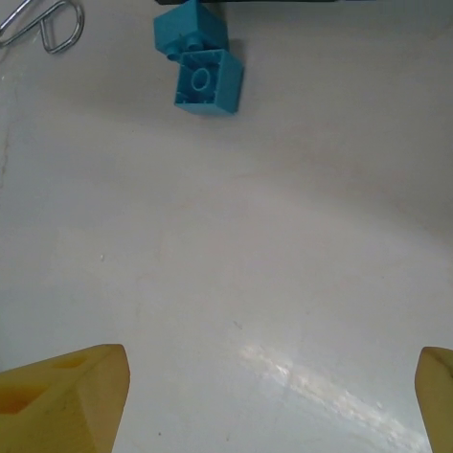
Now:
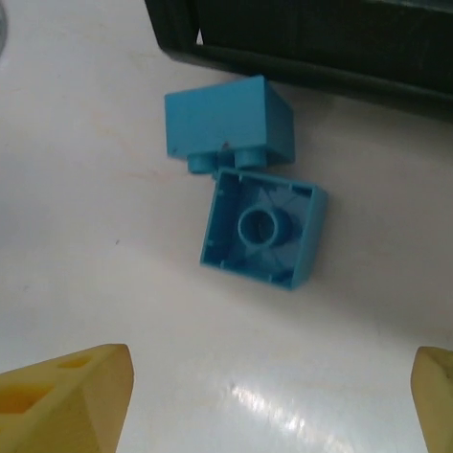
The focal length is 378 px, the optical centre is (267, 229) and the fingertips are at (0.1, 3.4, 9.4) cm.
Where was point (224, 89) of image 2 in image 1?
[179, 8]
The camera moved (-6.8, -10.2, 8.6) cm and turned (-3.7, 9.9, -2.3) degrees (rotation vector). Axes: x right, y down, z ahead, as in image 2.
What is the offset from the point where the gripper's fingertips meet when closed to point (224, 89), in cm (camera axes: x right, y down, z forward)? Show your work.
In image 1: (179, 8)
Lens distortion: small
Corrected for the turn = (179, 8) rotated by (3.7, -9.9, 2.3) degrees = (112, -45)
Disparity in y = -45 - 89 = -134 px
Pixels from centre = -45 - 229 = -274 px
Depth = (focal length * move down - pixels from centre * move ahead) / disparity = (378 * (-10.2) - (-274) * 8.6) / (-134) = (-3855.6 - (-2356.4)) / (-134) = -1499.2 / (-134) = 11.2 cm
Right of the camera = (x - centre x) * depth / focal length = (224 - 267) * 11.2 / 378 = -1.3 cm
Down from the camera = (y - centre y) * depth / focal length = (89 - 229) * 11.2 / 378 = -4.1 cm
Offset = (right, down, depth) - fingertips = (-1.3, -4.1, 11.2) - (0.1, 3.4, 9.4) = (-1.4, -7.5, 1.8) cm
Is that point where the fingertips would close? no
